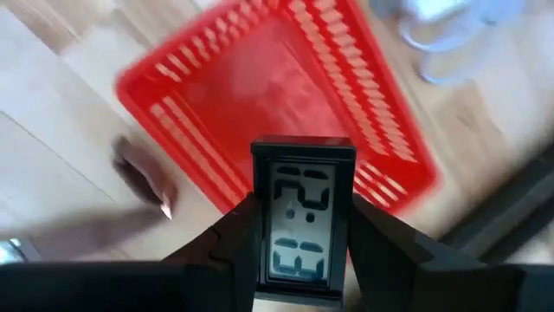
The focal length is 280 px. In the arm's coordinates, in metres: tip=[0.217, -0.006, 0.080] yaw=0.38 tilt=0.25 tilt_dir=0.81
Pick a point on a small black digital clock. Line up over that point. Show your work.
Small black digital clock: at (305, 165)
Where the gripper would land: (305, 206)
Offset right in the picture ≈ -0.004 m
Offset up in the picture ≈ 0.019 m
Picture right, in the arm's axes = (cos(yaw), sin(yaw)) = (cos(0.38), sin(0.38)) = (0.929, 0.371)
Picture up, in the arm's axes = (-sin(yaw), cos(yaw)) = (-0.371, 0.929)
Move = offset right × picture right + offset up × picture up = -0.004 × (0.929, 0.371) + 0.019 × (-0.371, 0.929) = (-0.011, 0.016) m
Goal = tip + move = (0.217, -0.006) + (-0.011, 0.016) = (0.206, 0.010) m
Distance to move = √((-0.011)² + 0.016²) = 0.019 m
Lined up already (within 0.02 m)? 0.019 < 0.02, so yes
